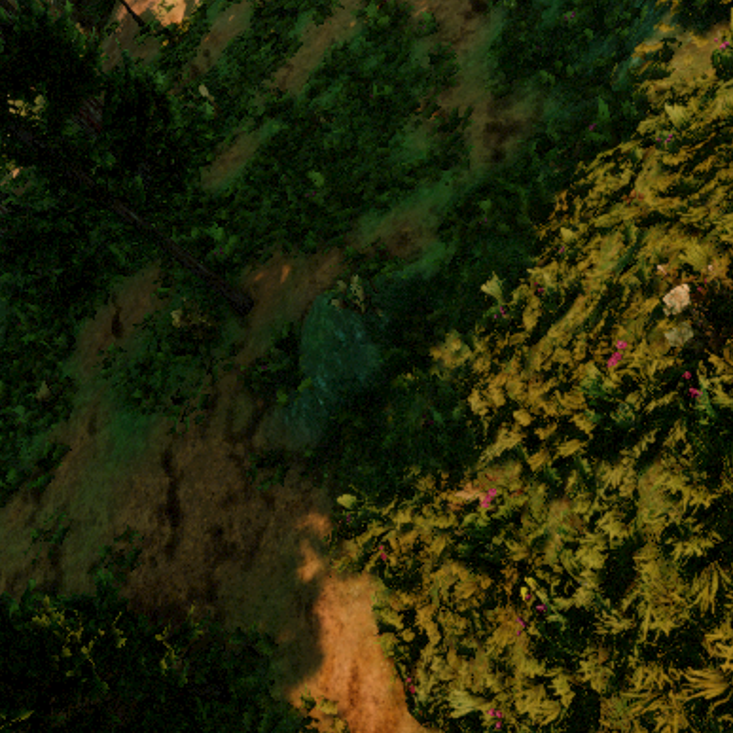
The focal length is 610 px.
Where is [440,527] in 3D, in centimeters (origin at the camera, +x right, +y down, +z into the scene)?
(79, 166, 615)

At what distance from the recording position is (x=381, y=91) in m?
10.3

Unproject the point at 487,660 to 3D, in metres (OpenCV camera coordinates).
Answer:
(1.09, 2.61, 5.24)

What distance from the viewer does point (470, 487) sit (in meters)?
6.04

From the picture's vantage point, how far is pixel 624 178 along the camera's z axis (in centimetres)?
575

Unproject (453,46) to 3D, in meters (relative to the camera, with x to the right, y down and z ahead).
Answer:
(1.53, -5.43, 10.27)

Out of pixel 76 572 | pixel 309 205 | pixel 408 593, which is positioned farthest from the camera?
pixel 309 205

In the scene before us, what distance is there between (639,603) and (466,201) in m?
5.66

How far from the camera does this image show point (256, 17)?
1520cm

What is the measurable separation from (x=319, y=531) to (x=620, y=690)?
4.22 m

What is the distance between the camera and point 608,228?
5.76 m

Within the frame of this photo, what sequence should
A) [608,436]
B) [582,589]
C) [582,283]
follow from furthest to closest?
1. [582,283]
2. [608,436]
3. [582,589]

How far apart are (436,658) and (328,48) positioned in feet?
38.5

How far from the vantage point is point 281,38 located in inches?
551

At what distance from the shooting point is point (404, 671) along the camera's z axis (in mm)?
5824

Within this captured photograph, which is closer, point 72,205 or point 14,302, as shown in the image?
point 72,205

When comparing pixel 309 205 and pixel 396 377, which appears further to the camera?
pixel 309 205

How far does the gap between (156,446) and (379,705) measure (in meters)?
5.18

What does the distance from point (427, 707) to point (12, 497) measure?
8005 mm

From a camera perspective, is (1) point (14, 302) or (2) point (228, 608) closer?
(2) point (228, 608)

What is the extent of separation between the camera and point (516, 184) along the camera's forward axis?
7.20 metres

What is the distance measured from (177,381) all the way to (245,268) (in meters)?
2.15

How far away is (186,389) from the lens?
31.8 feet
